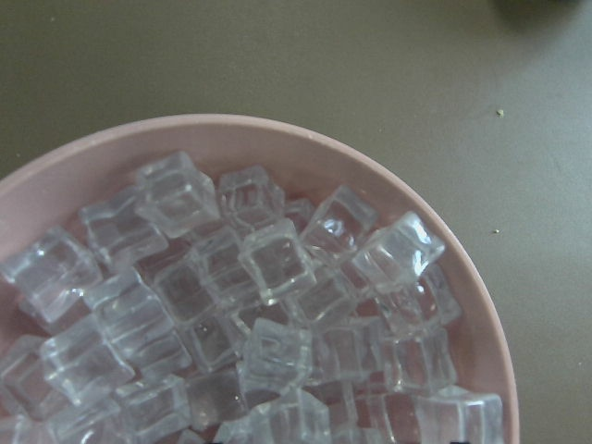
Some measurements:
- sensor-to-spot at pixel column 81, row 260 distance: 0.16 meters
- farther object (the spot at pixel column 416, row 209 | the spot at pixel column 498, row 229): the spot at pixel column 498, row 229
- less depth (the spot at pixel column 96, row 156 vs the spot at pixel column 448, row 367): the spot at pixel column 96, row 156
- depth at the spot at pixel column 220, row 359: 0.17 meters
